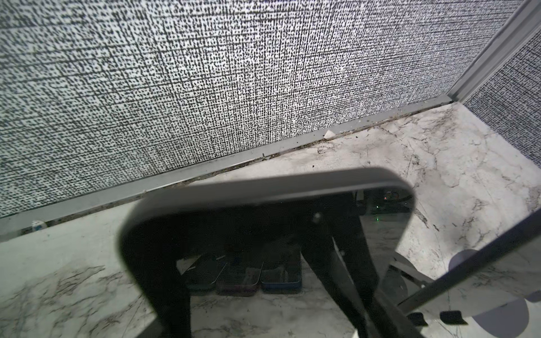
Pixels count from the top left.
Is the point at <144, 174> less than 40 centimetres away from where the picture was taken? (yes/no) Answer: Yes.
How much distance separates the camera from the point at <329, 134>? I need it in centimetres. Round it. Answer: 34 centimetres.
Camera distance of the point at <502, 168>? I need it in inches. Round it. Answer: 13 inches.
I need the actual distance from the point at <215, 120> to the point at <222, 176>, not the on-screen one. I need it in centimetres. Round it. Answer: 7 centimetres.
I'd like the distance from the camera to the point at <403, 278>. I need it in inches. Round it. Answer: 8 inches.
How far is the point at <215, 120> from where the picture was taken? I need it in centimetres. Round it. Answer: 26 centimetres.
